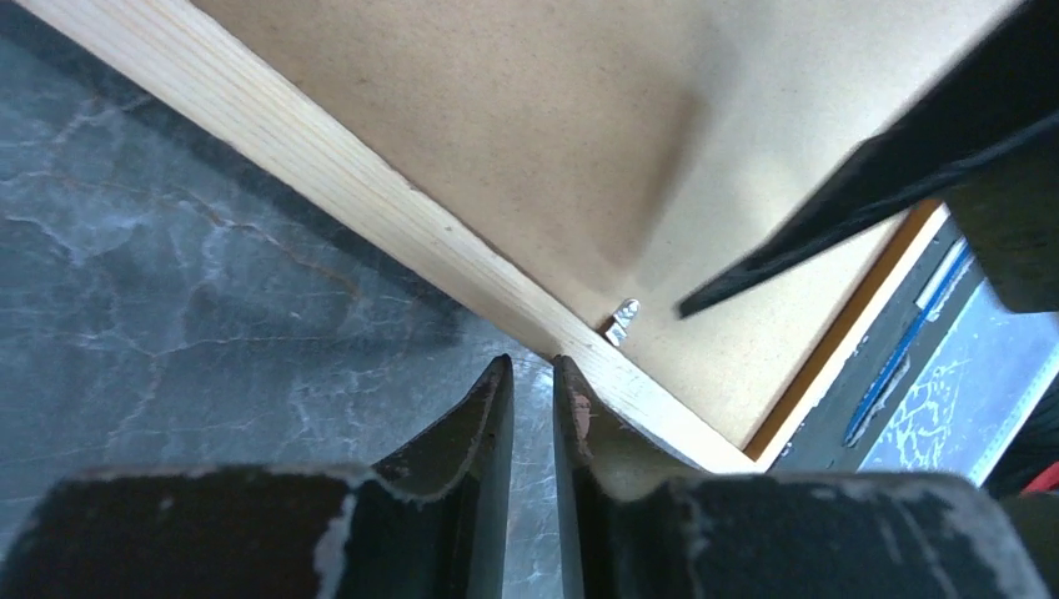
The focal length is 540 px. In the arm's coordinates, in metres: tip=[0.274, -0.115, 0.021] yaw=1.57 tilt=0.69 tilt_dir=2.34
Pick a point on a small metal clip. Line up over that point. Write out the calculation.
Small metal clip: at (612, 330)
Where the gripper would land: (503, 344)
Offset right in the picture ≈ 0.032 m
Offset up in the picture ≈ 0.001 m
Picture right, in the arm's axes = (cos(yaw), sin(yaw)) = (cos(1.57), sin(1.57)) = (0.001, 1.000)
Picture up, in the arm's axes = (-sin(yaw), cos(yaw)) = (-1.000, 0.001)
Move = offset right · picture right + offset up · picture up = 0.032 · (0.001, 1.000) + 0.001 · (-1.000, 0.001) = (-0.001, 0.032) m
Target = tip + move = (0.274, -0.115) + (-0.001, 0.032) = (0.273, -0.083) m
Length of the move = √((-0.001)² + 0.032²) = 0.032 m
Lined up to begin with (within 0.02 m)? 0.032 ≥ 0.02, so no
